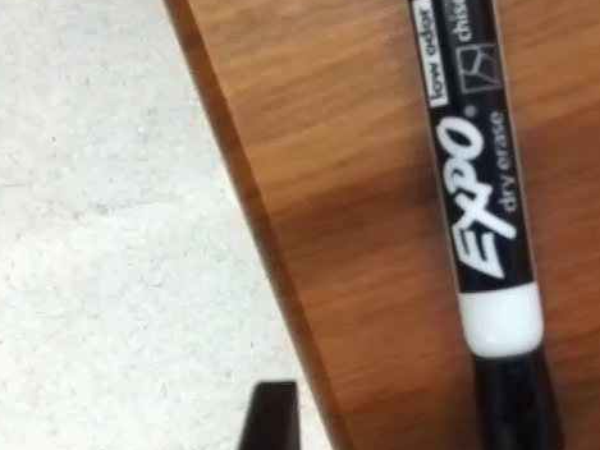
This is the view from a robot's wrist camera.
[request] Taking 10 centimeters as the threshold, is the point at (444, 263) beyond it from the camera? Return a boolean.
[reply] True
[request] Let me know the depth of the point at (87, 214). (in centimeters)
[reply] 98.4 centimeters
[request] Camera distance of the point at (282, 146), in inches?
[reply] 8.1 inches
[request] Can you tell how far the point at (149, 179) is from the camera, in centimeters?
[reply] 97.2 centimeters
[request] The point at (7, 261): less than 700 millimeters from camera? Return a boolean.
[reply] False
